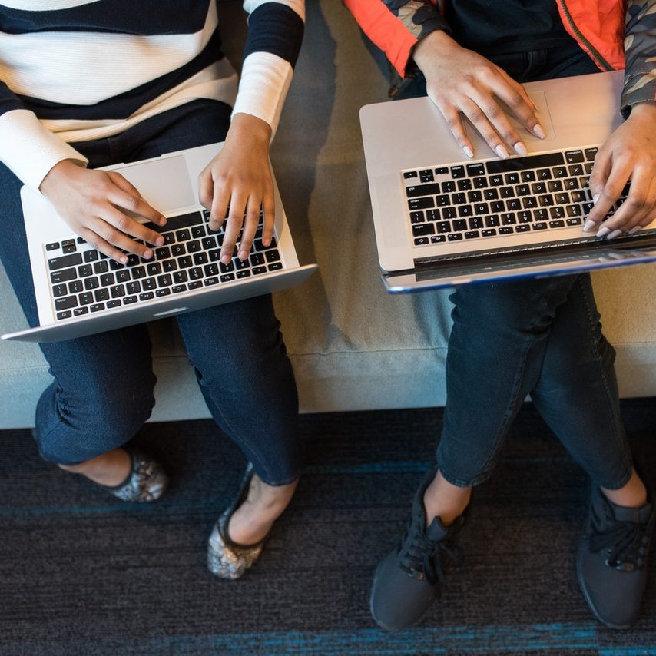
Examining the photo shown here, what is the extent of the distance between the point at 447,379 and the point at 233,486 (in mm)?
586

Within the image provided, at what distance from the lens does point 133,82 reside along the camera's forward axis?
1.00 m

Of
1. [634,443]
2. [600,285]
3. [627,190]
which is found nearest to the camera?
[627,190]

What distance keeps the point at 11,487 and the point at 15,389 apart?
0.40 metres

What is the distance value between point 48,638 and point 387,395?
2.77 ft

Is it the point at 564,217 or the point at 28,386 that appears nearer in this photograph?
the point at 564,217

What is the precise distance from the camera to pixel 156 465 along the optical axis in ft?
4.43

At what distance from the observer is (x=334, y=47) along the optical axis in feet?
4.21

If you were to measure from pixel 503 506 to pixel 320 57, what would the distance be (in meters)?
1.00

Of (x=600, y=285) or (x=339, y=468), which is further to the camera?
(x=339, y=468)

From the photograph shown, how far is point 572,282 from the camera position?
0.95 m

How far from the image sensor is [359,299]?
1082 millimetres

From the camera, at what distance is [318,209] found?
3.76ft

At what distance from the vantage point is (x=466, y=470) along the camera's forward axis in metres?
1.07

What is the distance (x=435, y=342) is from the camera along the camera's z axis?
106cm

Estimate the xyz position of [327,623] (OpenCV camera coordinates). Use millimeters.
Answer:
(-1, 586, 1236)

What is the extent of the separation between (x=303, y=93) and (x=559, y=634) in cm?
117

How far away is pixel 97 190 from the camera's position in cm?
87

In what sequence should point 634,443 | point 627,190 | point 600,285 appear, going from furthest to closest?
point 634,443
point 600,285
point 627,190

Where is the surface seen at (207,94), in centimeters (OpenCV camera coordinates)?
(-20, -39, 106)

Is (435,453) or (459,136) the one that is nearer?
(459,136)

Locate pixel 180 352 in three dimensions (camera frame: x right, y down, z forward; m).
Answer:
(-0.26, 0.04, 1.08)

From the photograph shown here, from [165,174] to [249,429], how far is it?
0.43 m
